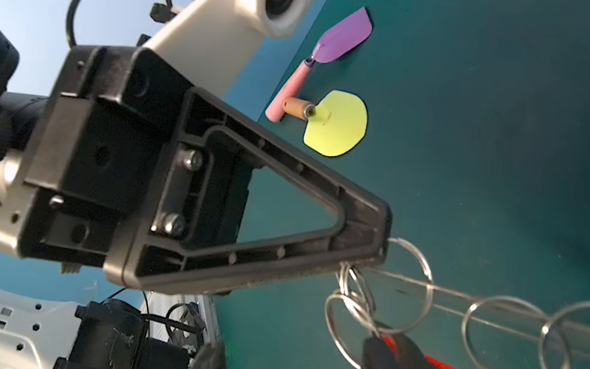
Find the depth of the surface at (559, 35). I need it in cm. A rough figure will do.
Looks like 28 cm.

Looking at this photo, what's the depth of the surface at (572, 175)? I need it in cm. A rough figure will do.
I'd say 24 cm.

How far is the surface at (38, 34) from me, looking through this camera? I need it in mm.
I'd estimate 601 mm.

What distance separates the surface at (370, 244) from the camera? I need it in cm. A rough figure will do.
Its depth is about 13 cm.

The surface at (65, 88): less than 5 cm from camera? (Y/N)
N

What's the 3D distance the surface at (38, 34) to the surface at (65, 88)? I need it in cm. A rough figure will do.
About 60 cm.

